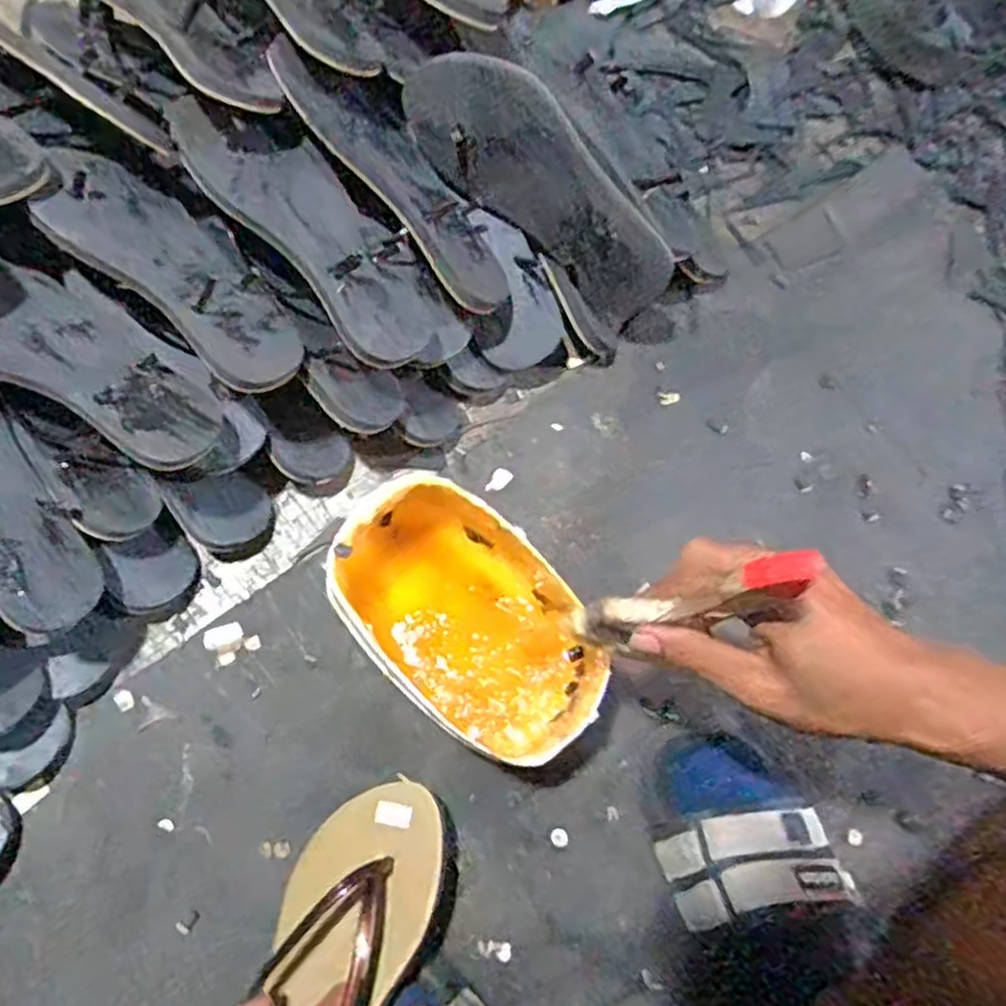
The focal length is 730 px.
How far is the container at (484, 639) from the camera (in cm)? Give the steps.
Edges: (357, 505), (585, 732)
Real size ≈ 23.1 cm
Apparent size = √((585 - 357)² + (732 - 505)²) = 322 px
Depth = focal length × real size / apparent size = 730 × 23.1 / 322 = 52.4 cm
